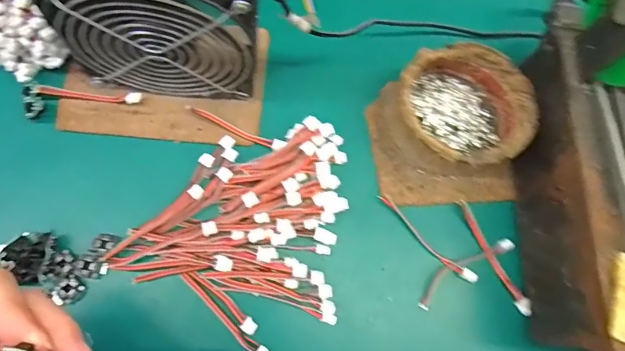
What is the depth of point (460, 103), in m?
0.275
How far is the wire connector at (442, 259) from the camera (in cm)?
28.3
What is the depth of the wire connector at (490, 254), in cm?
28.1
